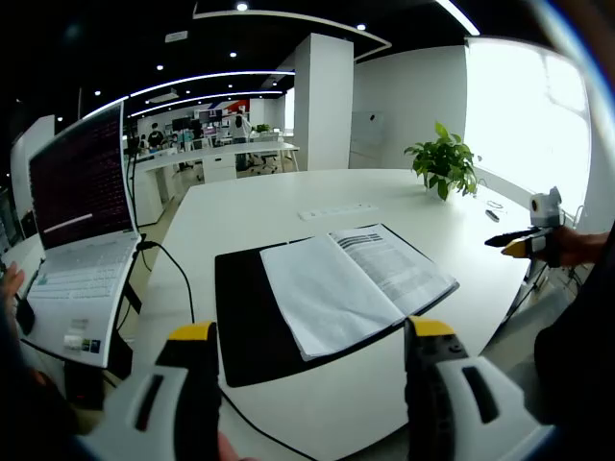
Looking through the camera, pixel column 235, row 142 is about 4118 millimeters away.
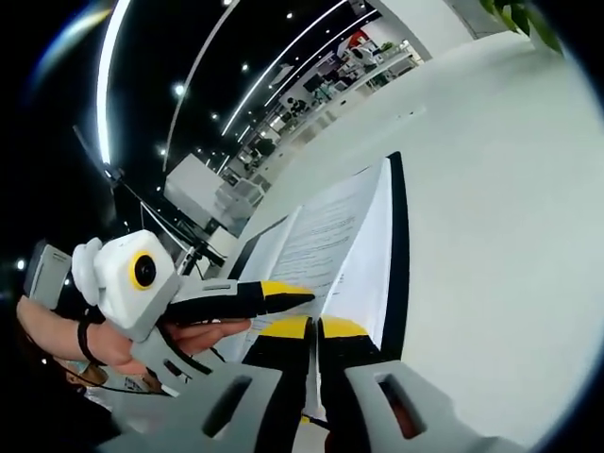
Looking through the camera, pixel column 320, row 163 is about 529 millimeters away.
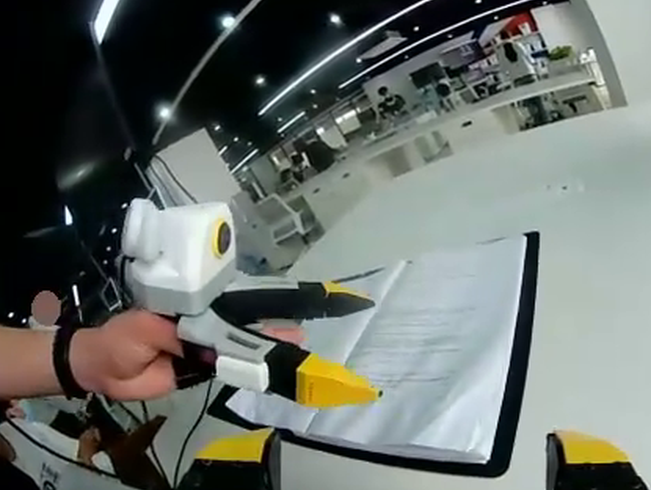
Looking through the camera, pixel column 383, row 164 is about 3026 millimeters away.
